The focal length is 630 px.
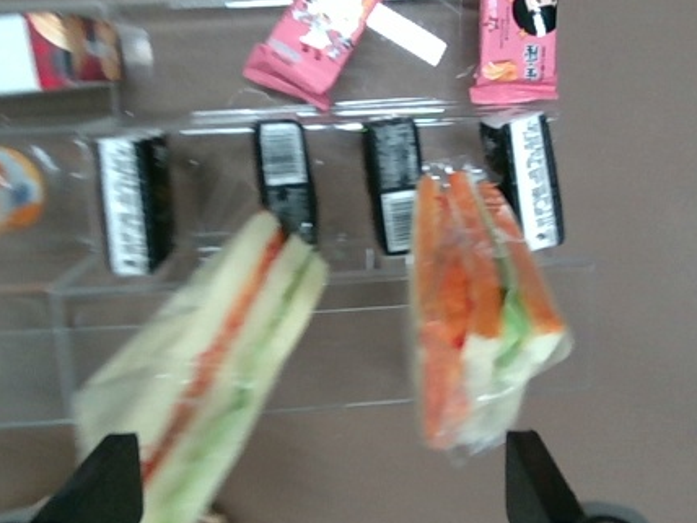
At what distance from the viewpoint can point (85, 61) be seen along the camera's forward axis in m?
0.363

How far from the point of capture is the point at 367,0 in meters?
0.379

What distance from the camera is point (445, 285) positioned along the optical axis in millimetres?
258

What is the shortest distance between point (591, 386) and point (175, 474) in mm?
380

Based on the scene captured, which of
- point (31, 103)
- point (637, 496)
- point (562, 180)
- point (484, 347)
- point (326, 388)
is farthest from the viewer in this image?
point (637, 496)

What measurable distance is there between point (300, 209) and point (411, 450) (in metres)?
0.282

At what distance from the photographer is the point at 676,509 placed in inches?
21.88

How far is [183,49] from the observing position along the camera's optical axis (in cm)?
44.7

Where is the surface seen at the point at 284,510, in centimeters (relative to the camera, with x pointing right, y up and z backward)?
(-5.4, -20.9, -54.2)

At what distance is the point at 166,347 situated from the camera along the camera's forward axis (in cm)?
28.2

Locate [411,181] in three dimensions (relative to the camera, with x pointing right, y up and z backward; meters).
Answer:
(0.033, 0.043, -0.331)

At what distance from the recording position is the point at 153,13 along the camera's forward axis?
441 mm

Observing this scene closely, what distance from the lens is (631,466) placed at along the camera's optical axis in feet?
1.783

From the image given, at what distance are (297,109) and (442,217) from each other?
200mm

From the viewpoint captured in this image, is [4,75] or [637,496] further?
[637,496]

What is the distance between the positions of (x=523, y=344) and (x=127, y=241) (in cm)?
21.2

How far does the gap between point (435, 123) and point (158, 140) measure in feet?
0.682

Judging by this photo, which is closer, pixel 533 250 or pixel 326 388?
pixel 533 250

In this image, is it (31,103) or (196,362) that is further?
(31,103)

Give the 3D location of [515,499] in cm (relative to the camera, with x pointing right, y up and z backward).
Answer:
(3.4, -4.8, -13.0)

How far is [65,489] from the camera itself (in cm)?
11.7

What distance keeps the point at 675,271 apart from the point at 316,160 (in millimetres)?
303

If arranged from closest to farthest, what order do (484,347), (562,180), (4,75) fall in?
1. (484,347)
2. (4,75)
3. (562,180)
